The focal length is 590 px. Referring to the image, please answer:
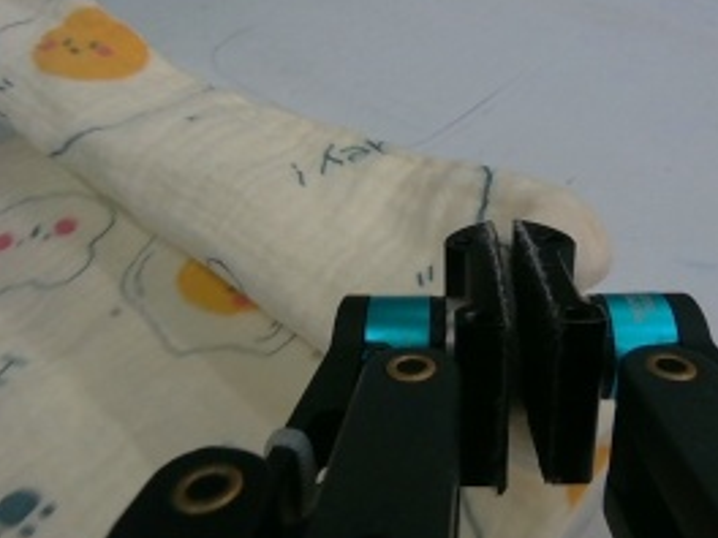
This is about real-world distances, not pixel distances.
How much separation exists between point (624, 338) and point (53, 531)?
0.502ft

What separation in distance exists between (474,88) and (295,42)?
104mm

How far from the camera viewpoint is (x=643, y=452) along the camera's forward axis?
2.41 inches

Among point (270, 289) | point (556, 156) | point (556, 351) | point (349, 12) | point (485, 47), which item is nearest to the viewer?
point (556, 351)

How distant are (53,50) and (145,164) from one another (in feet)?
0.214

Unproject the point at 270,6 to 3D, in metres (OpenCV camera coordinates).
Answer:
(-0.050, -0.151, 0.344)

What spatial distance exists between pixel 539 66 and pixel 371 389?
0.250 m

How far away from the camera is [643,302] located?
0.077 m

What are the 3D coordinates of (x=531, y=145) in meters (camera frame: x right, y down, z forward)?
(0.071, -0.051, 0.235)

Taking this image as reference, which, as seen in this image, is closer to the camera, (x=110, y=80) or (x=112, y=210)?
(x=110, y=80)

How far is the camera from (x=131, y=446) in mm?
174

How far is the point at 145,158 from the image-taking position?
0.178 m

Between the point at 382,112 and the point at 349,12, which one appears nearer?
the point at 382,112

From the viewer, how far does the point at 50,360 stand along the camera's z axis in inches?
7.84

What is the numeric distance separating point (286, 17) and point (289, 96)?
79 mm

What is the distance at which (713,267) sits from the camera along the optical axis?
18.3cm

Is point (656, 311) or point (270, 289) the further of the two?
point (270, 289)

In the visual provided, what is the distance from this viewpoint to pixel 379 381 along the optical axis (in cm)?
6.6

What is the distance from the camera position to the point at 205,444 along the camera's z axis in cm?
17.2

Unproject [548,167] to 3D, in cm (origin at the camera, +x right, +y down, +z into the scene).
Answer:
(7.5, -4.0, 22.5)

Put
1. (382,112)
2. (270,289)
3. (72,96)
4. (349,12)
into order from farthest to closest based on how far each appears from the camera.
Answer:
(349,12), (382,112), (72,96), (270,289)

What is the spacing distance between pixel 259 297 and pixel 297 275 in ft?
0.060

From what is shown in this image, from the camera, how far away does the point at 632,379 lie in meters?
0.064
